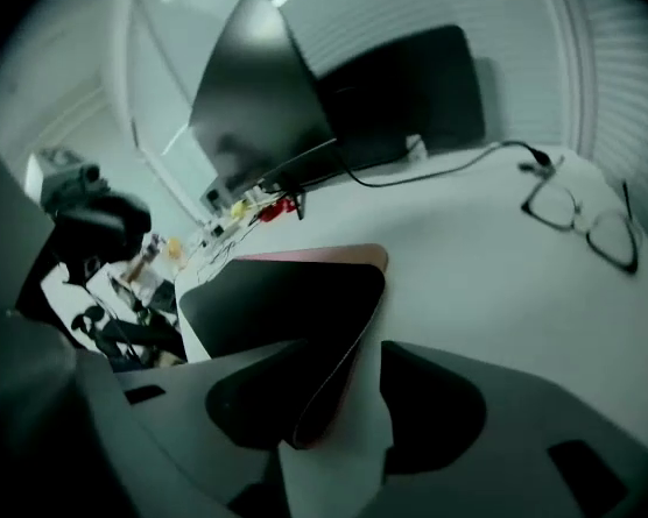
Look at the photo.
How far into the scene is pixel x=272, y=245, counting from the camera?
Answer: 39.8 cm
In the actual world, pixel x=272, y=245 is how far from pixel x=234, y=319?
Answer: 20.2 cm
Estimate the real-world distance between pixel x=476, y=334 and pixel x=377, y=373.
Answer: 8.1 cm
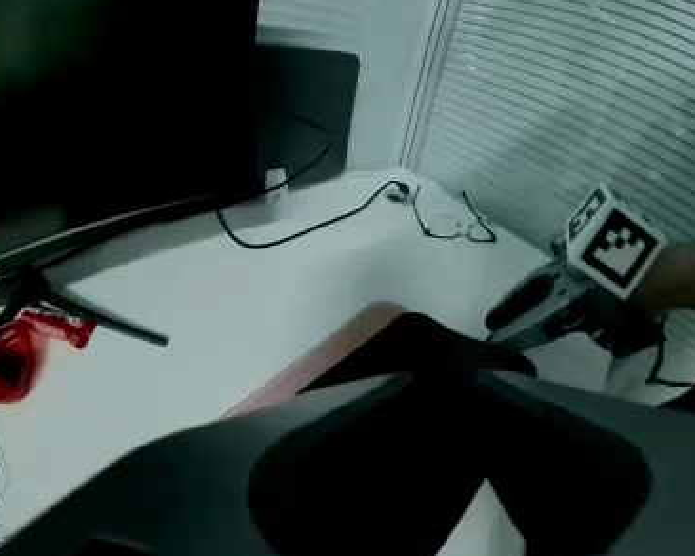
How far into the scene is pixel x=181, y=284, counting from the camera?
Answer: 37.2 cm
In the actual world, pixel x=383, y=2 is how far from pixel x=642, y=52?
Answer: 48.8 cm
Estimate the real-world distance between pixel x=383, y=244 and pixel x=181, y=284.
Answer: 29.2 cm
